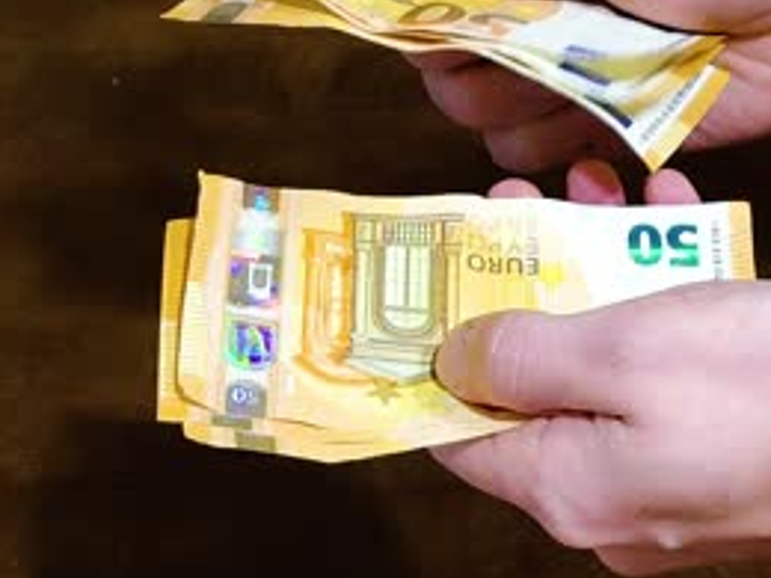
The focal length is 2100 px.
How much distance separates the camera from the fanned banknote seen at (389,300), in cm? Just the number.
52.2

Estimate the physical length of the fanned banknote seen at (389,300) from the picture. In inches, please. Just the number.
5.8

